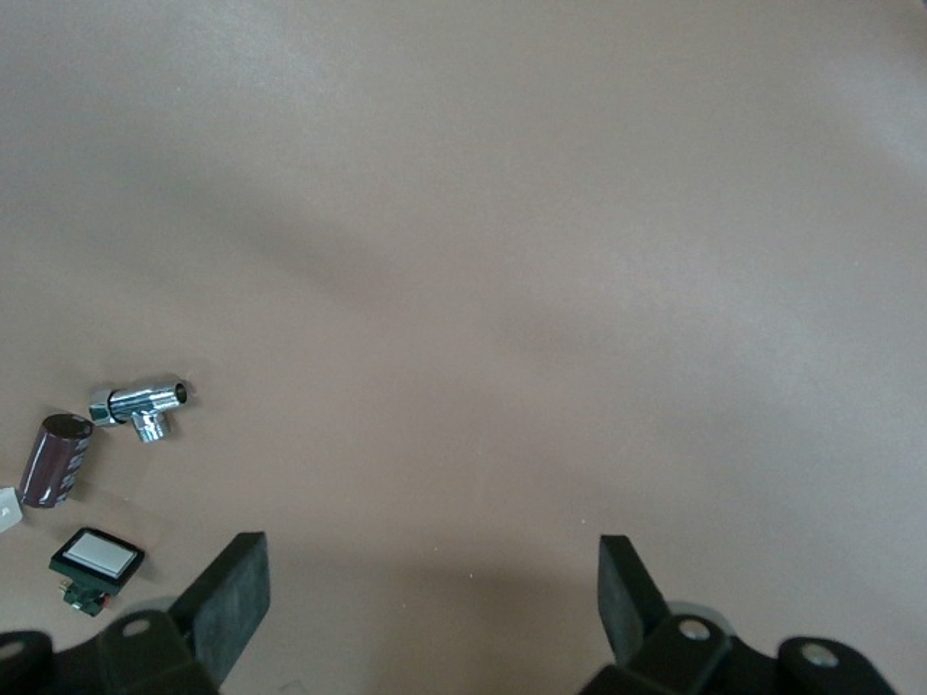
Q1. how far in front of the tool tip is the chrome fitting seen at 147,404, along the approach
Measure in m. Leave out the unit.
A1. 0.210

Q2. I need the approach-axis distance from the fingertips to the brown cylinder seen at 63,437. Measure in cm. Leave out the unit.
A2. 20.8

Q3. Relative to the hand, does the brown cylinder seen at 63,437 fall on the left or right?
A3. left

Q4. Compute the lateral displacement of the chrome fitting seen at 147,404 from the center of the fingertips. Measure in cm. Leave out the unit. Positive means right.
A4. -20.5

